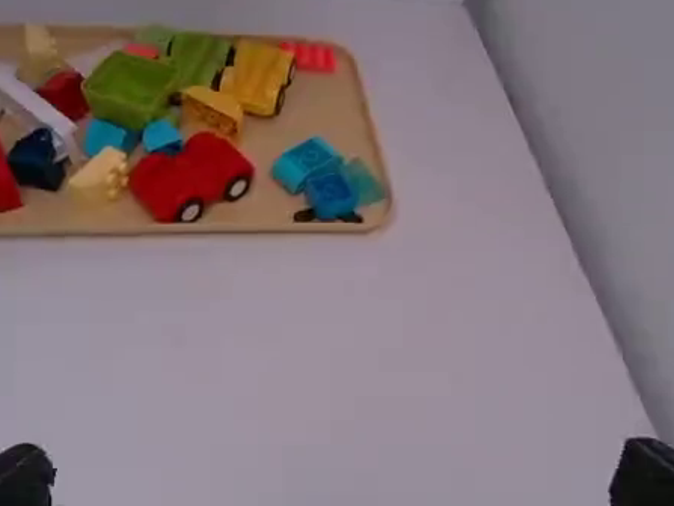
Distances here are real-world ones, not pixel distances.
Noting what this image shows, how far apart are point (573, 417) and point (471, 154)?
27.9 centimetres

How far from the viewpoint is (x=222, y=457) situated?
0.37 m

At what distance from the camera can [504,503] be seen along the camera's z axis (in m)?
0.39

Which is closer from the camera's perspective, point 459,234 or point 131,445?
point 131,445

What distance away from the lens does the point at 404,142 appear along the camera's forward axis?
594mm

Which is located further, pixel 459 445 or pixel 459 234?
pixel 459 234

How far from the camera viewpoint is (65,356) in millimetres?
397

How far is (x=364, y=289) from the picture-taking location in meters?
0.47

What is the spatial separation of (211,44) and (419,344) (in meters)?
0.37

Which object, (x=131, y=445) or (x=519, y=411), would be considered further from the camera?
(x=519, y=411)

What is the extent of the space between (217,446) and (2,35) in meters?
0.48

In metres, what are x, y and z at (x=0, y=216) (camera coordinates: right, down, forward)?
(-0.259, -0.029, 0.452)

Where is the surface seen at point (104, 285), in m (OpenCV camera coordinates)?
(-0.172, 0.024, 0.435)

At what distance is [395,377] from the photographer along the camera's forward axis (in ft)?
1.41

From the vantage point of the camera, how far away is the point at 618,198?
0.52m

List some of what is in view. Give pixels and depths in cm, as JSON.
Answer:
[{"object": "table", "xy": [302, 344], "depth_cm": 43.4}]

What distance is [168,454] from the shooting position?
36.9cm

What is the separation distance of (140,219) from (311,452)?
22.9cm
